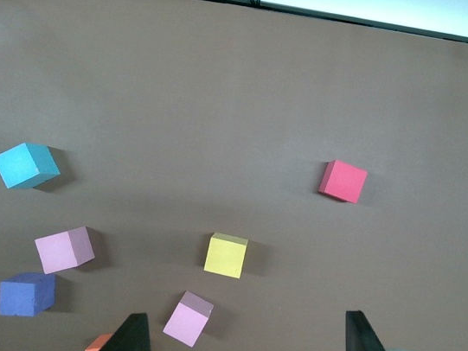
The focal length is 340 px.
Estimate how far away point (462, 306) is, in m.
0.643
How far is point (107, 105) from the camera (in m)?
0.619
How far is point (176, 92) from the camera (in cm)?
62.0
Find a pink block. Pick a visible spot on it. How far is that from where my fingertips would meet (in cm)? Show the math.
Where the fingertips would meet: at (248, 316), depth ≈ 16.4 cm
Pink block: at (189, 320), depth ≈ 57.4 cm
Forward = object depth - fingertip depth = 57.4 - 16.4 = 41.0 cm
Right of the fingertips ≈ -12.9 cm
Down from the fingertips ≈ 15.7 cm
Distance = sqrt(forward^2 + right^2 + down^2) = sqrt(41.0^2 + (-12.9)^2 + 15.7^2) = 45.8 cm
